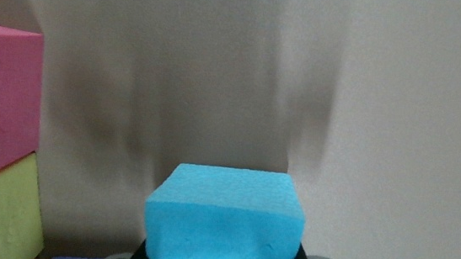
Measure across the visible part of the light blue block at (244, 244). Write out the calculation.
Actual span: about 5.6 cm
Endpoints: (147, 243), (299, 245)
Apparent span = sqrt((299 - 147)^2 + (245 - 243)^2) = 152 px
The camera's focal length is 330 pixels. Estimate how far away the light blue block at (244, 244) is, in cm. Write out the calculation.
Distance = focal length * actual span / apparent span = 330 * 5.6 / 152 = 12.2 cm
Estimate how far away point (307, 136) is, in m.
0.172
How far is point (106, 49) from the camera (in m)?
0.158
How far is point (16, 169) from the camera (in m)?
0.156
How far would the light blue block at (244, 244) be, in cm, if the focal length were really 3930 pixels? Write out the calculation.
Distance = focal length * actual span / apparent span = 3930 * 5.6 / 152 = 144.8 cm
